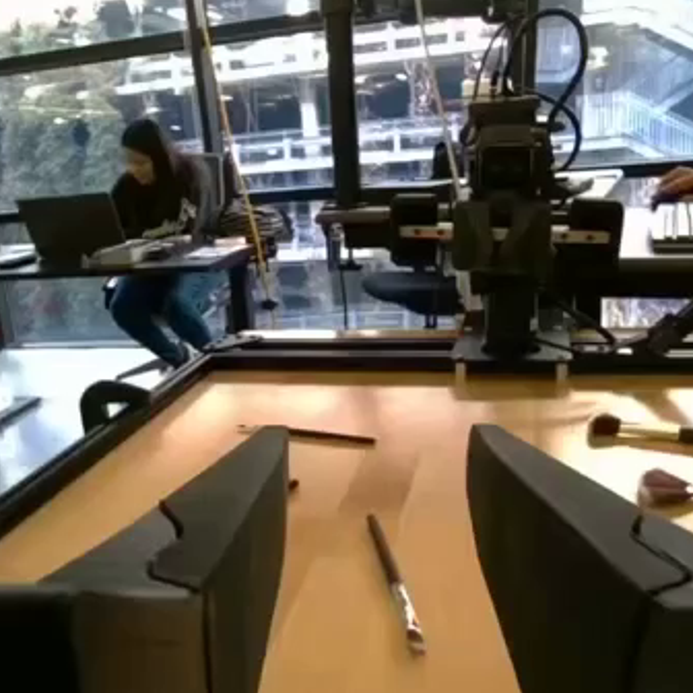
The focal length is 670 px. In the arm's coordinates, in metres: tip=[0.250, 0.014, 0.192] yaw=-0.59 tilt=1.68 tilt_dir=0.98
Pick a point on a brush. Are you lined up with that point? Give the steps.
Brush: pixel (392, 578)
Spot straight below the gripper: below the image
Offset right in the image ≈ 0.018 m
Offset up in the image ≈ 0.252 m
Image right, in the arm's axes = (cos(yaw), sin(yaw)) = (cos(-0.59), sin(-0.59)) = (0.831, -0.556)
Image up, in the arm's axes = (-sin(yaw), cos(yaw)) = (0.556, 0.831)
Move = offset right × image right + offset up × image up = 0.018 × (0.831, -0.556) + 0.252 × (0.556, 0.831) = (0.155, 0.199) m
Goal = tip + move = (0.250, 0.014) + (0.155, 0.199) = (0.405, 0.213) m
Length of the move = √(0.155² + 0.199²) = 0.252 m
Lined up (within 0.02 m)? 0.252 ≥ 0.02, so no
